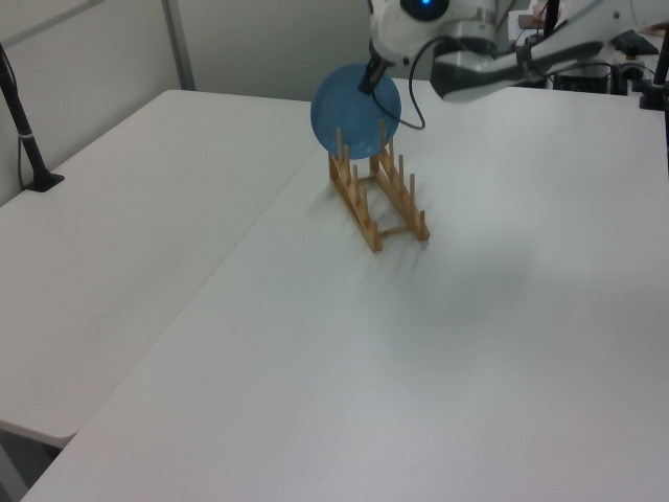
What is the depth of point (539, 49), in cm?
92.2
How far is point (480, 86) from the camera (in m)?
0.984
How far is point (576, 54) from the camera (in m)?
0.901
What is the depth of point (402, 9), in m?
0.945
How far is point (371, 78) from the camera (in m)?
1.175
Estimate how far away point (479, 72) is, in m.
0.976
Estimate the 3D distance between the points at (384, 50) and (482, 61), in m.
0.178
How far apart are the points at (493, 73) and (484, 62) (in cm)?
2.7
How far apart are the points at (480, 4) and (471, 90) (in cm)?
13.0
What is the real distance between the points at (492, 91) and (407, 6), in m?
0.189
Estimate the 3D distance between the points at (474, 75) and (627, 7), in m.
0.226
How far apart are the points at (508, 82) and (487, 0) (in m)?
0.135
